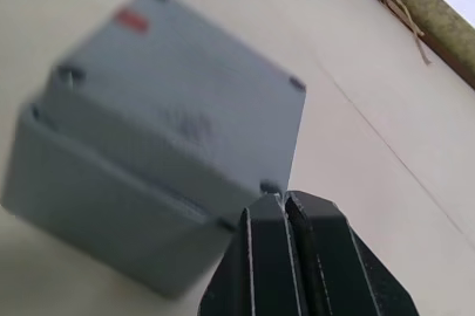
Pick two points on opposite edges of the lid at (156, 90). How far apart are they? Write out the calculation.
Physical span ≈ 6.5 cm
Endpoints: (84, 43), (287, 175)
Span in pixels = √((287 − 84)² + (175 − 43)²) = 242 px
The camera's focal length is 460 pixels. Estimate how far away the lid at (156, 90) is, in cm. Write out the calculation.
Distance from the camera = focal length × physical span / span in pixels = 460 × 6.5 / 242 = 12.4 cm
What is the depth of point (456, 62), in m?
0.55
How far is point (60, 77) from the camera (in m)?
0.11
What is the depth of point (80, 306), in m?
0.13
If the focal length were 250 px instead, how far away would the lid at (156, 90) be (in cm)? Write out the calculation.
Distance from the camera = focal length × physical span / span in pixels = 250 × 6.5 / 242 = 6.7 cm
